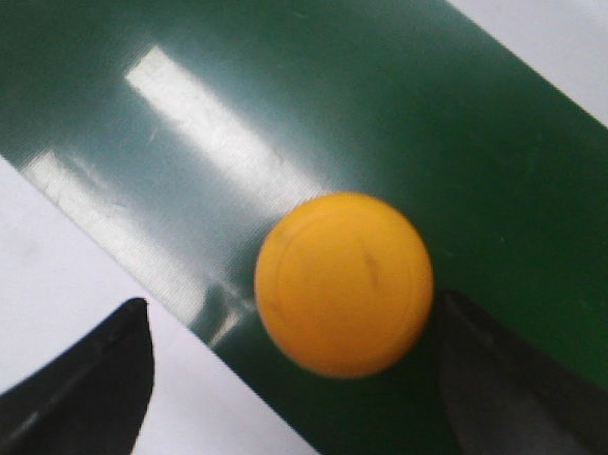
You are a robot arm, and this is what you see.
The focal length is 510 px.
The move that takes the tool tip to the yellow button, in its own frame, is 9 mm to the right, 14 mm up and 1 mm forward.
